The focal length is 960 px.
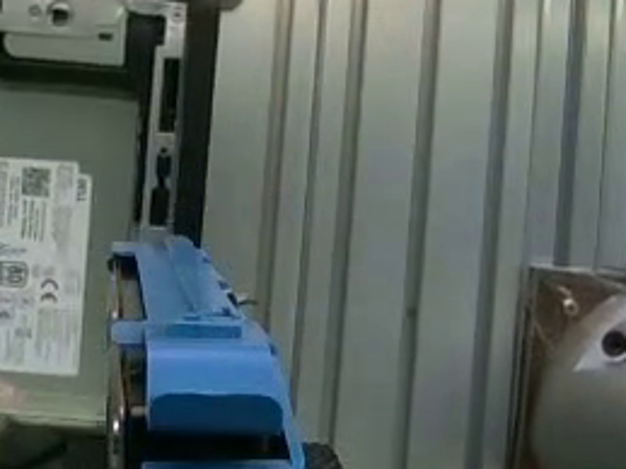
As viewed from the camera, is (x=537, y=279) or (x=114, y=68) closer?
(x=114, y=68)

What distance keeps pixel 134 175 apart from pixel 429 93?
231 millimetres

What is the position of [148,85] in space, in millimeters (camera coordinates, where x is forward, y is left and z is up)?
(336, 58, 53)

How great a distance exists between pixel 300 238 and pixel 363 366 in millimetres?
75

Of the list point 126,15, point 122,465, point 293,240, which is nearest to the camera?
point 122,465

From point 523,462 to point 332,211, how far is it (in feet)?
0.542

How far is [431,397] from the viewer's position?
54.2 centimetres

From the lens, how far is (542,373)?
54.2cm

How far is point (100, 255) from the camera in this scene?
13.58 inches

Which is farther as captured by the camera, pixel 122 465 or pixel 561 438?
pixel 561 438

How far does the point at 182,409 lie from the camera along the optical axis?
13.0cm

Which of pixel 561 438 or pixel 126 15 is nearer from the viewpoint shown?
pixel 126 15

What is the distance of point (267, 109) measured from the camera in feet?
1.683

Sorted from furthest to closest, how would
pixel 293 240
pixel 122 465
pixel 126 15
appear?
pixel 293 240 → pixel 126 15 → pixel 122 465

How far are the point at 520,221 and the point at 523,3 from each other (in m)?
0.117

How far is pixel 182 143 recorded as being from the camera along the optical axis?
0.337m

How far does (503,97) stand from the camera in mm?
539

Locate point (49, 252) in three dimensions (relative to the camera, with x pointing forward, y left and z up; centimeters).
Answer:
(34.2, 9.5, -0.7)

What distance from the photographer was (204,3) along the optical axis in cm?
49.8

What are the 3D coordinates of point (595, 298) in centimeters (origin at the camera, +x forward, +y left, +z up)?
(54.3, -14.5, -3.2)

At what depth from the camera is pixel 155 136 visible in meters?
0.337

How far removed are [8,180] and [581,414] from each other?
1.030 ft

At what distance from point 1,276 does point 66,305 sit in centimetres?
2.6
